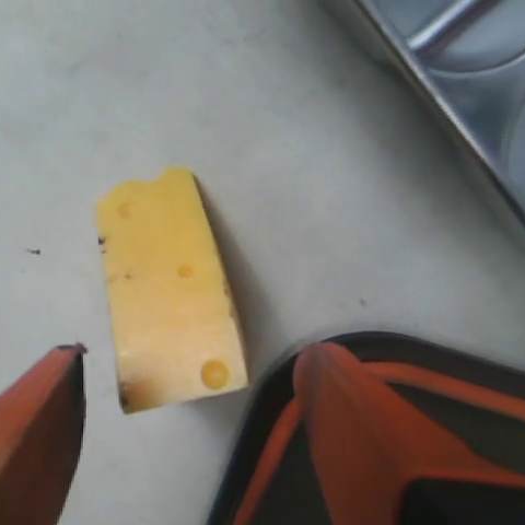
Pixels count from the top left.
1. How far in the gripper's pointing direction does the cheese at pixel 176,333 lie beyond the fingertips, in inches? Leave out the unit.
1.0
